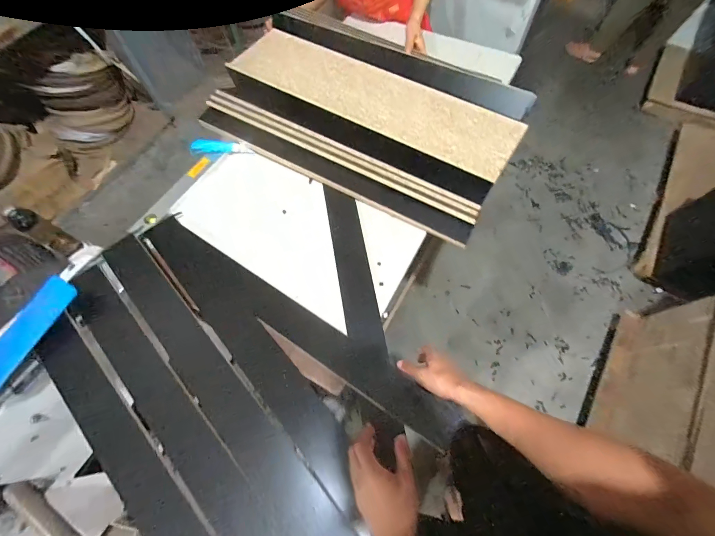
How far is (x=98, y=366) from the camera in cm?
65.8

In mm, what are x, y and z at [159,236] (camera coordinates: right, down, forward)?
(-521, -83, 852)

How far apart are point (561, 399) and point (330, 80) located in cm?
153.1

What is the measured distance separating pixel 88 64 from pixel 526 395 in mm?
2765

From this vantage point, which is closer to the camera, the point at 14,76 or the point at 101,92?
the point at 14,76

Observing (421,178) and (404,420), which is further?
(421,178)

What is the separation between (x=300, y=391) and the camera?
659 millimetres

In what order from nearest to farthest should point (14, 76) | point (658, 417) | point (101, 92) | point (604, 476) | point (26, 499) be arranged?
point (604, 476)
point (26, 499)
point (658, 417)
point (14, 76)
point (101, 92)

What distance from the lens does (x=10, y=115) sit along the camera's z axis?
1577 mm

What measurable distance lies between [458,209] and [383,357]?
16.69 inches

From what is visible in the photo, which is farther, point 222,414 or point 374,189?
point 374,189

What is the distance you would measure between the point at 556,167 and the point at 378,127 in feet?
4.691

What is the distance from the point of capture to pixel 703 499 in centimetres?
30.8

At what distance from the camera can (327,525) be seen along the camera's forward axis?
546 millimetres

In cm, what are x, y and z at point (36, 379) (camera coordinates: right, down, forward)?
(-70.5, 24.6, 71.2)

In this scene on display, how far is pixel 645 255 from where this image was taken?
151.1cm

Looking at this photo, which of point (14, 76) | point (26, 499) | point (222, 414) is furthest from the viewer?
point (14, 76)

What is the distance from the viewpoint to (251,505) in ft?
1.849

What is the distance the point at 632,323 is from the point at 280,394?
148.2cm

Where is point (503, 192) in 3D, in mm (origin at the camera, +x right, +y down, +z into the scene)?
(814, -423, 1802)

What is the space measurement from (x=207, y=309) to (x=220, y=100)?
25.94 inches

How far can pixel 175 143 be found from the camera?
2182 mm

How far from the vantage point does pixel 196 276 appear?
2.589 ft
